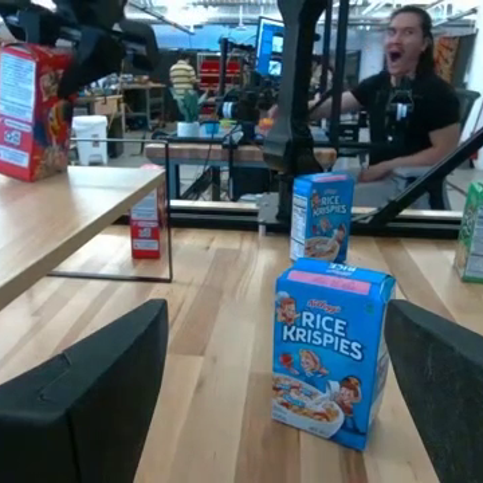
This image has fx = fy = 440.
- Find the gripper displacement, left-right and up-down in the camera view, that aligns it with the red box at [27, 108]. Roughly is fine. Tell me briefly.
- You'd go 9 in left and 1 in up.
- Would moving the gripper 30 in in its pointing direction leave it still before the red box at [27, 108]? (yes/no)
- No
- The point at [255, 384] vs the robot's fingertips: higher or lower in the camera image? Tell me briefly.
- In the camera image, the point at [255, 384] appears lower than the robot's fingertips.
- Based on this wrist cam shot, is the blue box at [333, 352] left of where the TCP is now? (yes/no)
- No
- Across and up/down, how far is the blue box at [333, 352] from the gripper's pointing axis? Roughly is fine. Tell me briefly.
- Go 2 in right and 4 in down.
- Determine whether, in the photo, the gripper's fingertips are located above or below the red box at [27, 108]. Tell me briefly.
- In the photo, the gripper's fingertips are below the red box at [27, 108].
